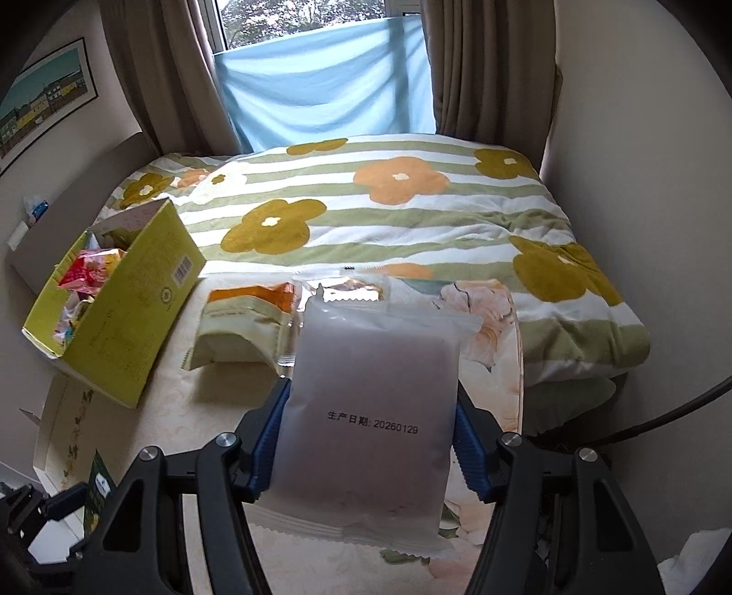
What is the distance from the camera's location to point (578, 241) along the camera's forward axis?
2.323 ft

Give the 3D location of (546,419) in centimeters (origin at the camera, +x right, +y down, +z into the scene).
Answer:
(33.9, 20.4, 42.0)

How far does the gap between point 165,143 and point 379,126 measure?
3.809 feet

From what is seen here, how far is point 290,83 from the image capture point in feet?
3.106

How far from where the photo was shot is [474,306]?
0.253 meters

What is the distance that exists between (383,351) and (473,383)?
0.490ft

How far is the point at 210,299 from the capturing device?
24.6 centimetres

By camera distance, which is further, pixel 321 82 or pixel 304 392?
pixel 321 82

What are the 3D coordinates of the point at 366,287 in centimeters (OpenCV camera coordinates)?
(0.0, -2.3, 25.9)

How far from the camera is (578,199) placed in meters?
0.685

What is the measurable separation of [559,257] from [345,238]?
447 mm

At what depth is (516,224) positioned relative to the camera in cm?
56.2

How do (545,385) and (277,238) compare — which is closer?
(545,385)

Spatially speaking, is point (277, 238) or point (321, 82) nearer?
point (277, 238)

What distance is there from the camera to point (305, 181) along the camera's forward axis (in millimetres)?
768

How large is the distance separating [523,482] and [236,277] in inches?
13.88

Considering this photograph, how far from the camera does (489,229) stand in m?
0.564
